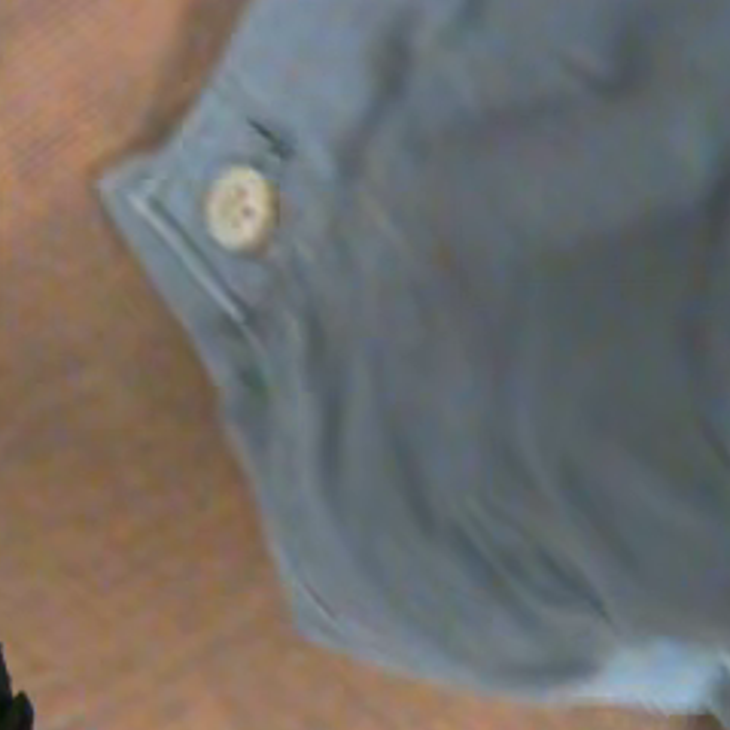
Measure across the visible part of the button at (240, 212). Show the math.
True size ≈ 1.7 cm
Edges: (240, 165), (240, 250)
Size in pixels = 250 - 165 = 85 px
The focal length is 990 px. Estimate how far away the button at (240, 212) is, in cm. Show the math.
Distance from the camera = focal length * true size / size in pixels = 990 * 1.7 / 85 = 19.8 cm
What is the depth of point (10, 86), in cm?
22.6
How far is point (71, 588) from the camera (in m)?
0.205
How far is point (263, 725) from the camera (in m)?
0.196
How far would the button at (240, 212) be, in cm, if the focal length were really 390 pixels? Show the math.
Distance from the camera = focal length * true size / size in pixels = 390 * 1.7 / 85 = 7.8 cm
